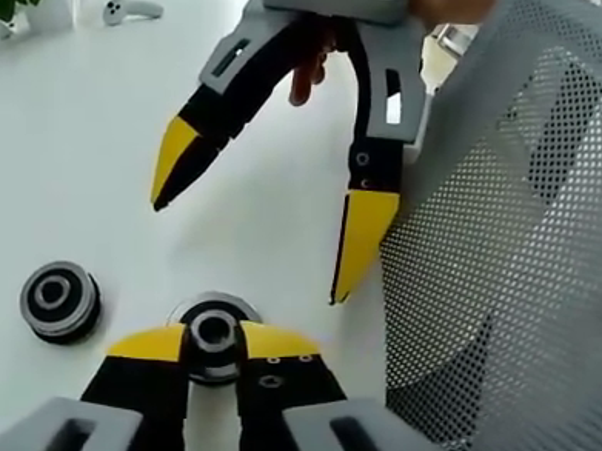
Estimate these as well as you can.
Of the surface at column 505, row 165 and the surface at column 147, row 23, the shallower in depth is the surface at column 505, row 165.
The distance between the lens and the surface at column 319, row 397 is 7.2 cm.
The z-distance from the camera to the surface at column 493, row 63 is 15.9 cm.
